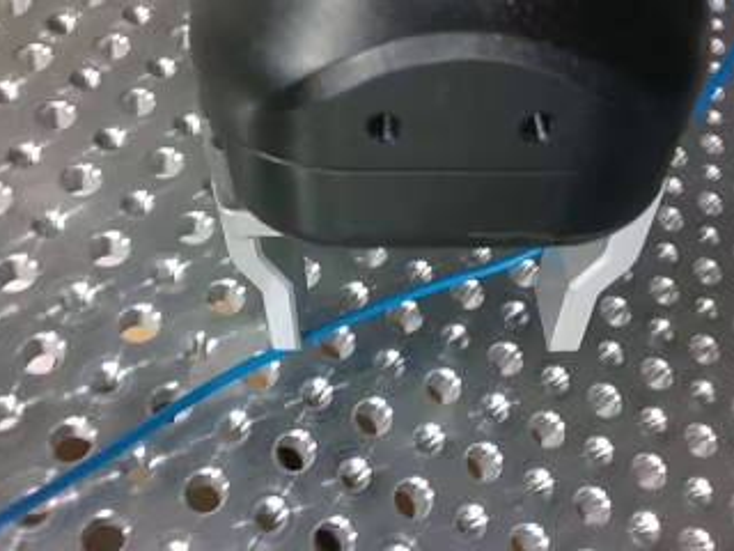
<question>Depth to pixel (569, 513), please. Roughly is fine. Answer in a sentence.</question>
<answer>Looking through the camera, pixel (569, 513) is about 0.16 metres away.</answer>
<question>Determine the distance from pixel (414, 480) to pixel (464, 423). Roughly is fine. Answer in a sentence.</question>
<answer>The distance of pixel (414, 480) from pixel (464, 423) is about 0.02 metres.</answer>
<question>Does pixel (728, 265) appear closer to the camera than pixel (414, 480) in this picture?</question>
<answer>no</answer>
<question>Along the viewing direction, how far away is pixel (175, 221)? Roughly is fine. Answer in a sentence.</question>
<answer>Along the camera's viewing axis, pixel (175, 221) is 0.17 metres out.</answer>
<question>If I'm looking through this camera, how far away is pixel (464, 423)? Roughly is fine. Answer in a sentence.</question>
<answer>Looking through the camera, pixel (464, 423) is about 0.17 metres away.</answer>
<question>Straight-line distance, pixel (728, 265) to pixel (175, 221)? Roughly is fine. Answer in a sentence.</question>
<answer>Between pixel (728, 265) and pixel (175, 221), the distance is 0.17 metres.</answer>
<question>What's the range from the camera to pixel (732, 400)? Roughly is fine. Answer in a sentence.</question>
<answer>Relative to the camera, pixel (732, 400) sits at a depth of 0.19 metres.</answer>
